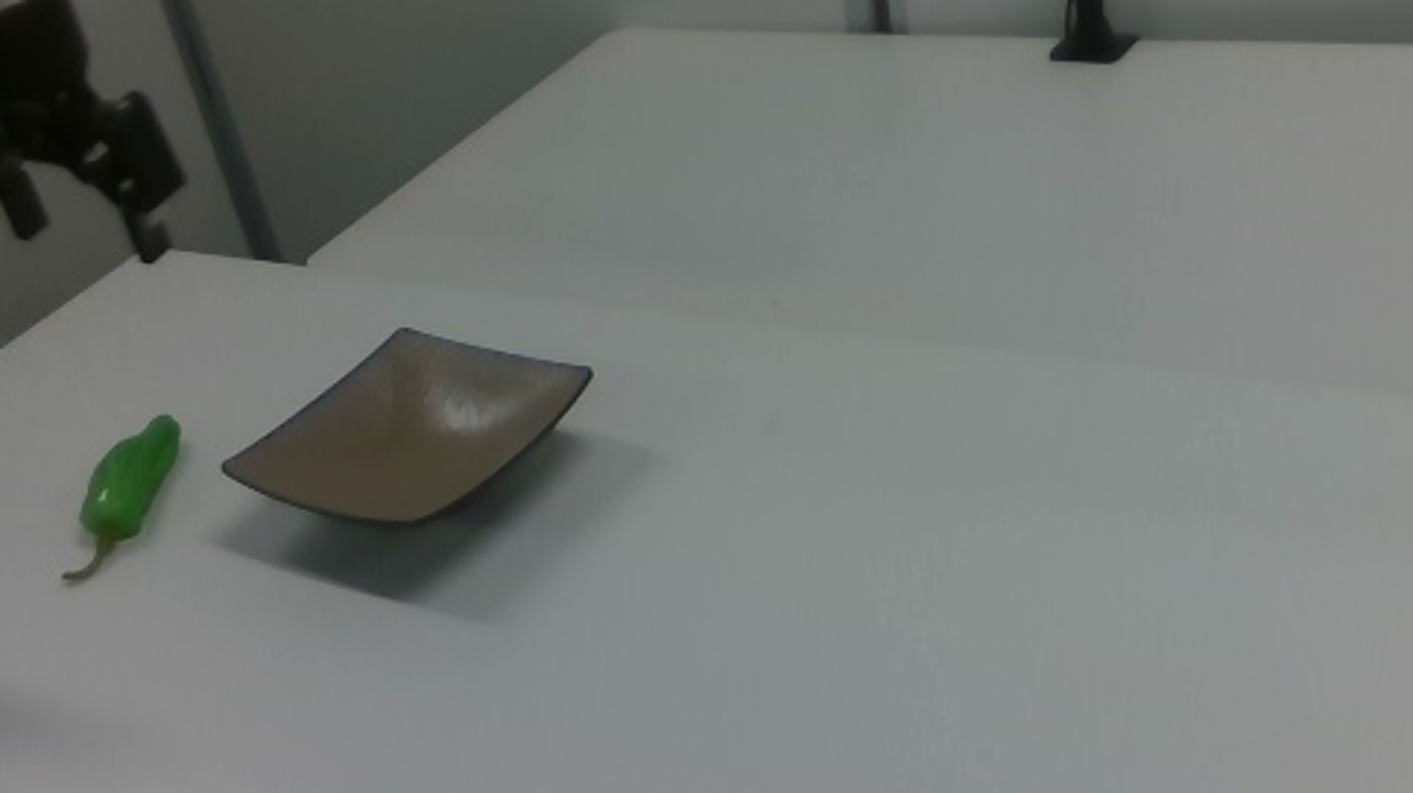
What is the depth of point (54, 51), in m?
0.940
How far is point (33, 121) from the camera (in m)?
0.976
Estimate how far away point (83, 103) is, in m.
0.967
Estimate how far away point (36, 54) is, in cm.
93.3
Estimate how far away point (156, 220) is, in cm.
100.8
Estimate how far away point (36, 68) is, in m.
0.936
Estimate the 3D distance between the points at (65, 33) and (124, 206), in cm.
9.9
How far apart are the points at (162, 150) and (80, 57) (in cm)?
6.4
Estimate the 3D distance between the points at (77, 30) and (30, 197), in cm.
13.8
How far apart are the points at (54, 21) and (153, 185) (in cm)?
9.9
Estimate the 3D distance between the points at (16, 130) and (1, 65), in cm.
6.5
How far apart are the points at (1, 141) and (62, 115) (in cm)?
5.0
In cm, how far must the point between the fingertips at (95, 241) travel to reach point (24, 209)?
4.7
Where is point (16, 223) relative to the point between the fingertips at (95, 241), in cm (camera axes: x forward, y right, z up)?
0.1, -4.7, 1.0
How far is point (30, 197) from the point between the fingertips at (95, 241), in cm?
4.9
